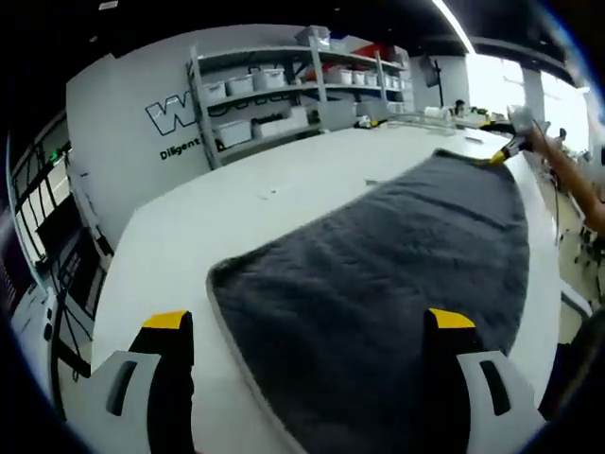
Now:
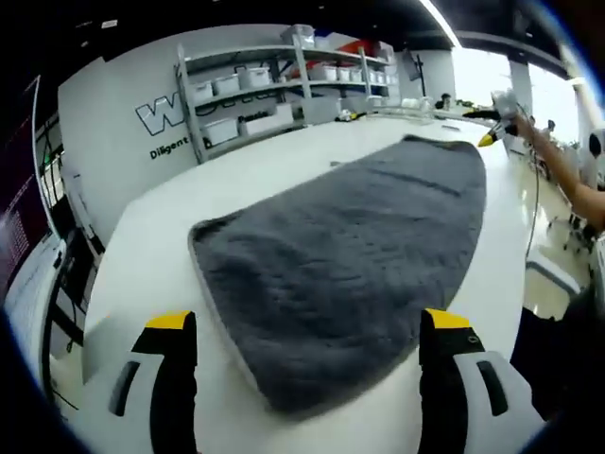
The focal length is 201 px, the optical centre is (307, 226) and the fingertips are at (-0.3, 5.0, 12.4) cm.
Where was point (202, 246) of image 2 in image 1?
[225, 292]
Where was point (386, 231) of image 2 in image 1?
[436, 276]
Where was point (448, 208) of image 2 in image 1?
[494, 244]
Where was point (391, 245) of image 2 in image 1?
[443, 295]
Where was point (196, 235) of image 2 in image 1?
[217, 278]
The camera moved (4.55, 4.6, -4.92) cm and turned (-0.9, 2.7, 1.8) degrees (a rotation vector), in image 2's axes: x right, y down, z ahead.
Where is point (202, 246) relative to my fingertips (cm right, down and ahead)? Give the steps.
Same point in image 1: (225, 292)
Lens distortion: too large to triangulate
Depth by eye ≈ 25.1 cm
Right of the camera ≈ -14.5 cm
Down from the camera ≈ 2.8 cm
Offset = (right, down, depth) - fingertips = (-14.5, 2.8, 25.1) - (-0.3, 5.0, 12.4) = (-14.2, -2.2, 12.7) cm
Between the fingers? no
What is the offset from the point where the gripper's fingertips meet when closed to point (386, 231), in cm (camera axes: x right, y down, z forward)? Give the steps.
Same point in image 1: (436, 276)
Lens distortion: too large to triangulate
Depth by eye ≈ 22.5 cm
Right of the camera ≈ 9.4 cm
Down from the camera ≈ 0.6 cm
Offset = (right, down, depth) - fingertips = (9.4, 0.6, 22.5) - (-0.3, 5.0, 12.4) = (9.7, -4.4, 10.1) cm
Between the fingers? no
